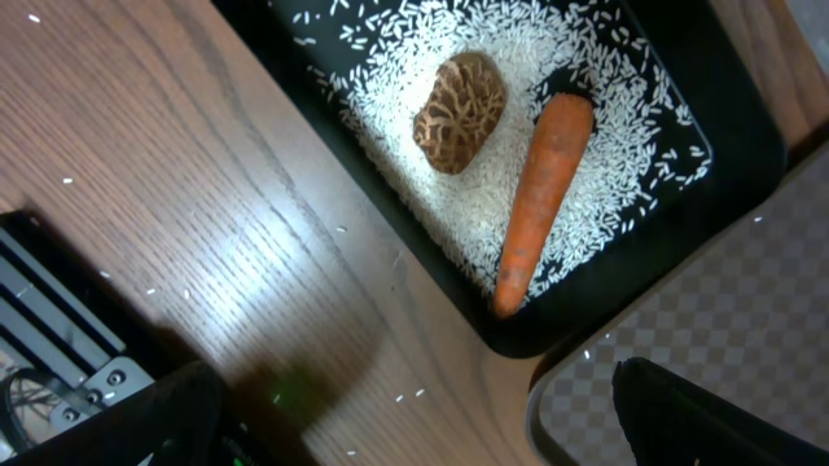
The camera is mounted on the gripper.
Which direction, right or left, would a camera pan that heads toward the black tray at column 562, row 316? Right
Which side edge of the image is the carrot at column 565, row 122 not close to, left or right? Left
